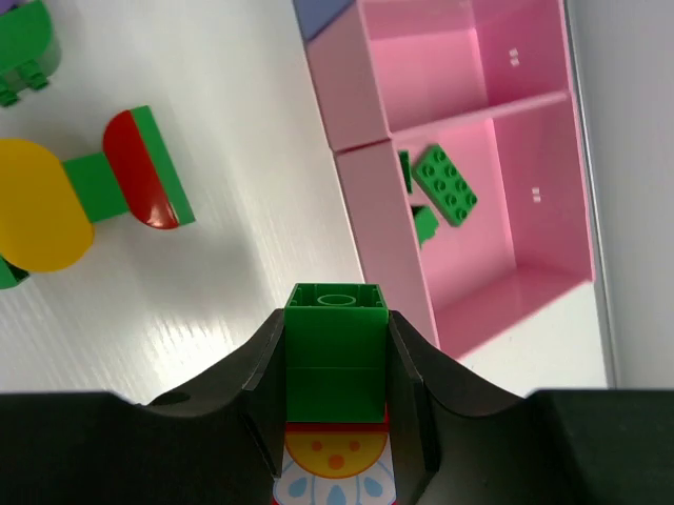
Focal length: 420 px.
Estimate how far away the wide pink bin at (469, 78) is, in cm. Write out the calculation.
Actual size: about 18.3 cm
Opposite edges: (342, 187), (580, 155)
Apparent size = sqrt((580 - 342)^2 + (187 - 155)^2) = 240 px
Distance from the camera = focal length * actual size / apparent size = 420 * 18.3 / 240 = 32.0 cm
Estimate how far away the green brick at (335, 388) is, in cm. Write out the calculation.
Actual size: about 1.7 cm
Opposite edges: (335, 368), (335, 422)
Apparent size = 422 - 368 = 54 px
Distance from the camera = focal length * actual size / apparent size = 420 * 1.7 / 54 = 13.2 cm
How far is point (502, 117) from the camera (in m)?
0.351
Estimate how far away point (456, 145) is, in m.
0.344
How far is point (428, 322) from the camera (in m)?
0.264
